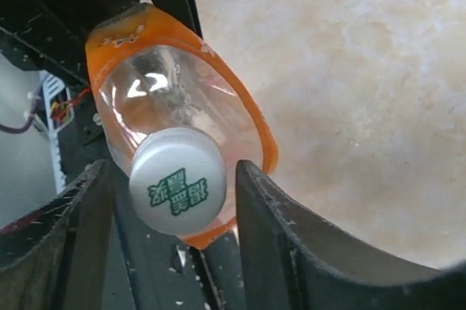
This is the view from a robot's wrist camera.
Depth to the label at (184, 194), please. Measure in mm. 134 mm
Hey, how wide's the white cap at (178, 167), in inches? 1.1 in
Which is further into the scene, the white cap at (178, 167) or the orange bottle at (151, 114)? The orange bottle
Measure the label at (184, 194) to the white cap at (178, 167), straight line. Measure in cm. 0.9 cm
